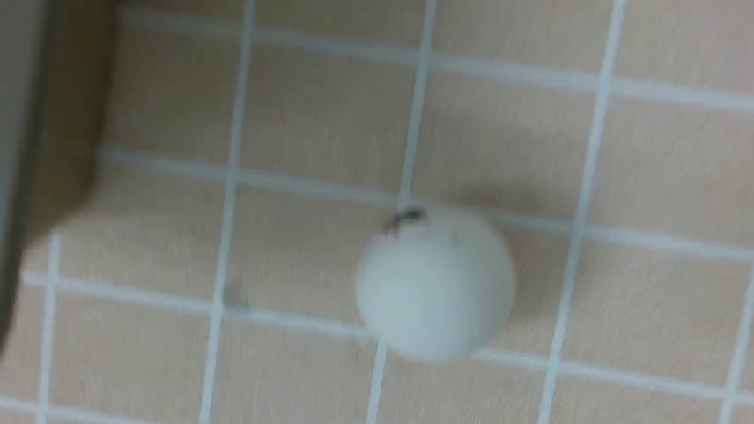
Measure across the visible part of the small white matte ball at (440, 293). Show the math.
Real span ~ 3.6 cm
Opposite edges: (404, 221), (470, 353)
Apparent span = sqrt((470 - 404)**2 + (353 - 221)**2) = 148 px
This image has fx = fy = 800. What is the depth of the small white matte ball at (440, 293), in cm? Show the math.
Depth = focal length * real span / apparent span = 800 * 3.6 / 148 = 19.5 cm
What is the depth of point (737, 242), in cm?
20.6
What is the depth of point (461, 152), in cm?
20.7
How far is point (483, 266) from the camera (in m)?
0.189
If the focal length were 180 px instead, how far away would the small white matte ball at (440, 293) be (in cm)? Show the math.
Depth = focal length * real span / apparent span = 180 * 3.6 / 148 = 4.4 cm
